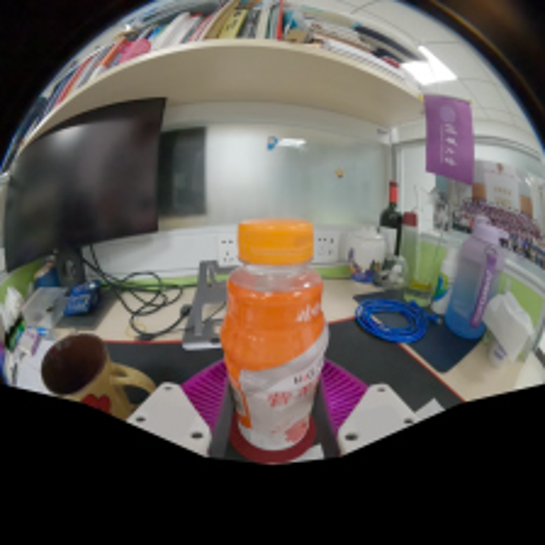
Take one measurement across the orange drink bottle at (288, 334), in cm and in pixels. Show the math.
True span ~ 5.1 cm
Edges: (222, 334), (327, 334)
Apparent span = 327 - 222 = 105 px
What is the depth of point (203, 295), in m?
0.370
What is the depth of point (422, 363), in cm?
24.0
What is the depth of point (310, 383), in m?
0.098
